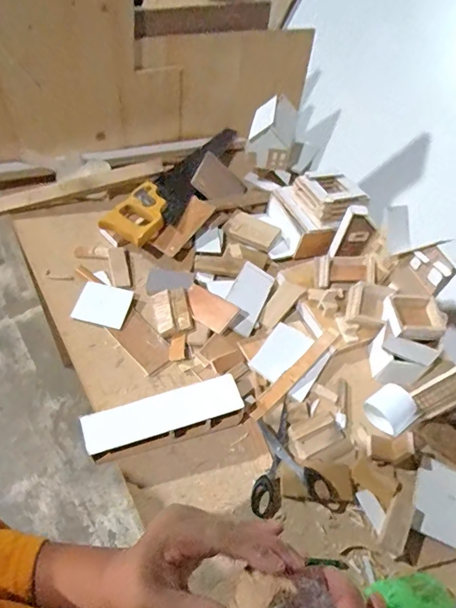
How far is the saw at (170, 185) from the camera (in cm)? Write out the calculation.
Opposite edges: (101, 232), (237, 135)
Actual span ≈ 31.2 cm
Apparent span = sqrt((237 - 101)^2 + (232 - 135)^2) = 167 px
Focal length ≈ 420 px
Distance = focal length * actual span / apparent span = 420 * 31.2 / 167 = 78.5 cm
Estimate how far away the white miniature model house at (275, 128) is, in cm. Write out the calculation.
Opposite edges: (281, 95), (262, 168)
Actual span ≈ 13.5 cm
Apparent span = sqrt((281 - 262)^2 + (168 - 95)^2) = 75 px
Distance = focal length * actual span / apparent span = 420 * 13.5 / 75 = 75.6 cm
